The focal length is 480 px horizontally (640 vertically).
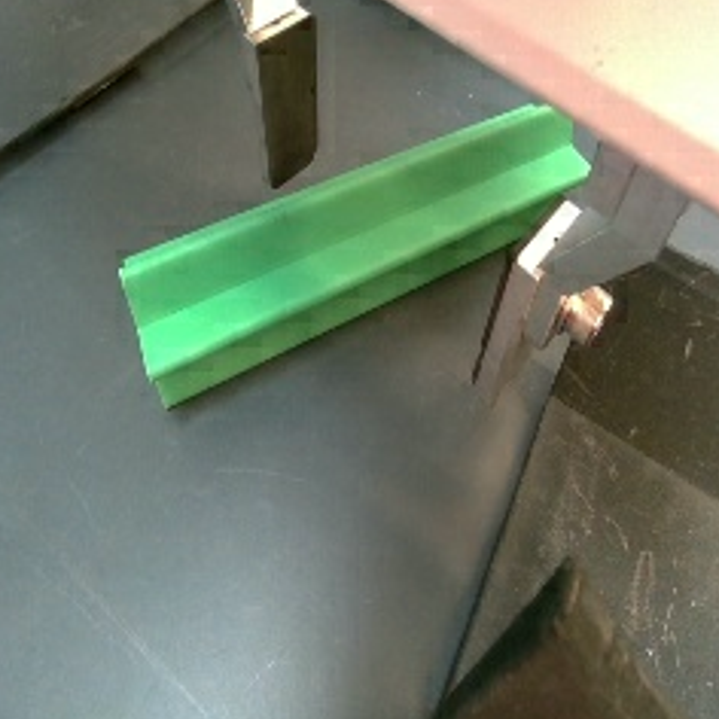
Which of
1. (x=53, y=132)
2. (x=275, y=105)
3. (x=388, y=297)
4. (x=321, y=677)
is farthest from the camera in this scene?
(x=53, y=132)

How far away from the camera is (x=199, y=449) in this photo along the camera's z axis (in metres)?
0.134

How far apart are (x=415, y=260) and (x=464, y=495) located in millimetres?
56

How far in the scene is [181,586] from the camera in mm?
117

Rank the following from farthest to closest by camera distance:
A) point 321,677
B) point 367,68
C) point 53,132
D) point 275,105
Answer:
1. point 367,68
2. point 53,132
3. point 275,105
4. point 321,677

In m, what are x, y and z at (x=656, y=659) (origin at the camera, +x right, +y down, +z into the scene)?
(0.066, 0.050, 0.107)

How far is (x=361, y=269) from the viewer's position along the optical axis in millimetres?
138

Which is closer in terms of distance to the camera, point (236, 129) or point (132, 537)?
point (132, 537)

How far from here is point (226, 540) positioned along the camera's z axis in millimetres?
122

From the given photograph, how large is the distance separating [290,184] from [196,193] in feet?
0.120

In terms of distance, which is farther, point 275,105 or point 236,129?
point 236,129

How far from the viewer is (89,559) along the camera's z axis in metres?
0.118

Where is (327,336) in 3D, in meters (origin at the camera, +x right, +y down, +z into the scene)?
(-0.010, -0.006, 0.154)

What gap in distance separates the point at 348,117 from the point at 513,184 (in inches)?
3.33

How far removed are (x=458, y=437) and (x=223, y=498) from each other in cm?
6.7

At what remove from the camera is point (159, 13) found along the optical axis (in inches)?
8.66

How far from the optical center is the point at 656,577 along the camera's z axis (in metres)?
0.116

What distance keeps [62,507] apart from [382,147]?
0.151 meters

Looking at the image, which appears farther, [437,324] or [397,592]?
[437,324]

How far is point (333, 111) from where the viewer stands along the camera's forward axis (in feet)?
0.691

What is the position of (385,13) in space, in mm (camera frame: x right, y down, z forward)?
(14, -140, 254)

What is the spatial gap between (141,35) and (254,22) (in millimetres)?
127

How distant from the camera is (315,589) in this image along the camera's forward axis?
4.64 inches
